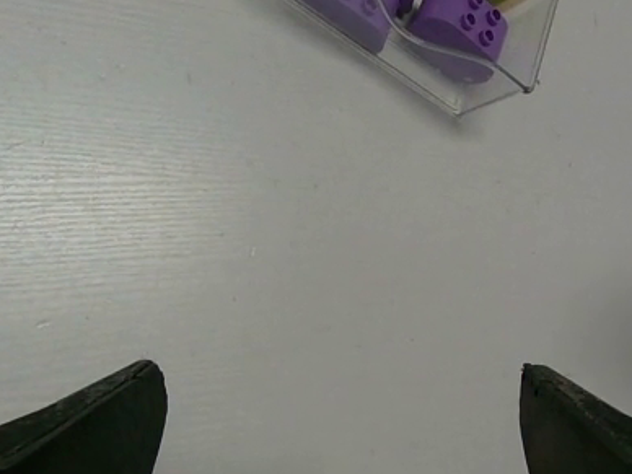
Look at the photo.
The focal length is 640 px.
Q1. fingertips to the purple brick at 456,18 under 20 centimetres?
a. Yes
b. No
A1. b. No

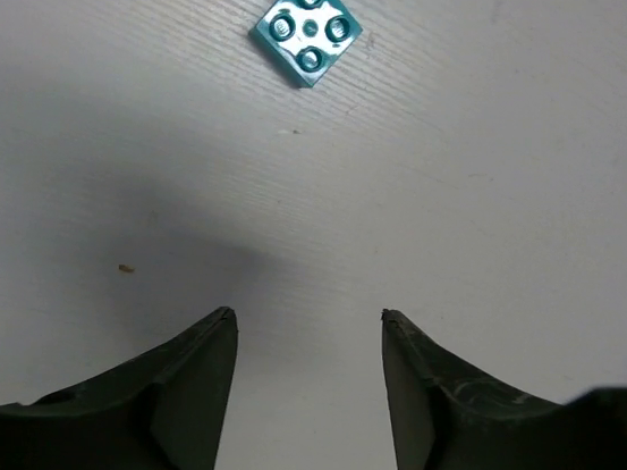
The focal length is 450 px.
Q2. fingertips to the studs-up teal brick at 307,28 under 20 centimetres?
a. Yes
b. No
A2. a. Yes

